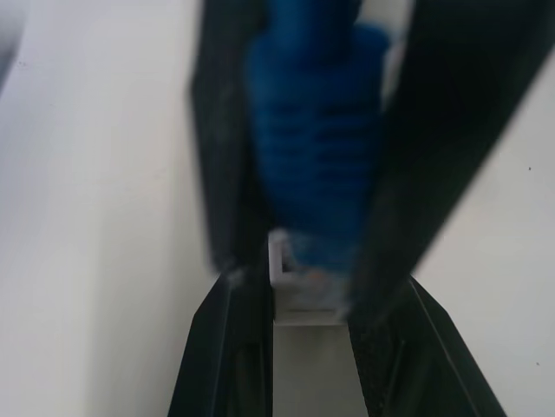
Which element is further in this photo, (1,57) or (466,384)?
(1,57)

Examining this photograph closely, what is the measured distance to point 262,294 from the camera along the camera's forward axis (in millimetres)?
70

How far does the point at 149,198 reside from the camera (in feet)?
0.38

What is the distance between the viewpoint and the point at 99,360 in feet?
0.32

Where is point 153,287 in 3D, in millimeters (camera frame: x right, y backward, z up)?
(-38, -103, -24)

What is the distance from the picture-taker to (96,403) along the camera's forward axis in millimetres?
92

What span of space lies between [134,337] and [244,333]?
0.05 m

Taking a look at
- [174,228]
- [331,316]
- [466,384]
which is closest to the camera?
[466,384]

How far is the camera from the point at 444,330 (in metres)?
0.06

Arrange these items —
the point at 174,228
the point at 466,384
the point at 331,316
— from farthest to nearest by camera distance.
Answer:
the point at 174,228 → the point at 331,316 → the point at 466,384

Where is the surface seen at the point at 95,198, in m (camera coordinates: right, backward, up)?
(-0.063, -0.117, 0.004)

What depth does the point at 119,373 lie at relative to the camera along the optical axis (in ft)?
0.31

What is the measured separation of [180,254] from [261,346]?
5.4cm

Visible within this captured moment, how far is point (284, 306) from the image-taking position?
7.9cm

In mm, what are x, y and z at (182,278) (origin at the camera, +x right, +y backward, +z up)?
(-29, -104, -21)

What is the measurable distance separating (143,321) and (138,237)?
27 mm

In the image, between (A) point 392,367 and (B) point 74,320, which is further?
(B) point 74,320

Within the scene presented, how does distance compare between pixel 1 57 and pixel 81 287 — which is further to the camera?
pixel 1 57

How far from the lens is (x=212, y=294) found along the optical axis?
0.07 meters

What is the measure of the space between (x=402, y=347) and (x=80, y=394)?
3.44 inches

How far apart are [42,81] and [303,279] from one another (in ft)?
0.46

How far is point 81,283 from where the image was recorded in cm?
10.6
